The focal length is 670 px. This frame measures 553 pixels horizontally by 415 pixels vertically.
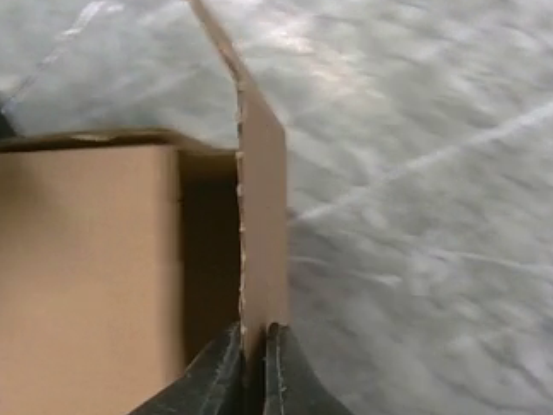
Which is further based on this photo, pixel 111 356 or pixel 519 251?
pixel 519 251

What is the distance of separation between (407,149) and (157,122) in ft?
0.349

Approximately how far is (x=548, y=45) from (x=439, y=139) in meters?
0.055

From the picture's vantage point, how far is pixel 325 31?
0.281 metres

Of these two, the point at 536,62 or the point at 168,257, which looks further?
the point at 536,62

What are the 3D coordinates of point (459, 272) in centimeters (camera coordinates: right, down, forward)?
(7.3, 2.6, 26.7)

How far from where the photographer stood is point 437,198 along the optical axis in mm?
270

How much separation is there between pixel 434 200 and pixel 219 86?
0.102m

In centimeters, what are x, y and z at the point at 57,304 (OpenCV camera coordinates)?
(-6.2, 2.8, 18.8)

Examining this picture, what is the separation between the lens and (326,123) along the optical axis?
0.279 metres

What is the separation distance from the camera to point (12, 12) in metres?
0.307

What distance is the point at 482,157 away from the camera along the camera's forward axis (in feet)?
0.878

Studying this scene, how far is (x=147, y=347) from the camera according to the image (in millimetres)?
182

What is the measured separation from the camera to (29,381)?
189mm

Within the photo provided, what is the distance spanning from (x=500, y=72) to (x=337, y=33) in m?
0.067

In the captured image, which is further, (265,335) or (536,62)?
(536,62)

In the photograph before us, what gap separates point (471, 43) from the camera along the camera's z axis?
10.65 inches

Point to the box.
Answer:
(263, 193)
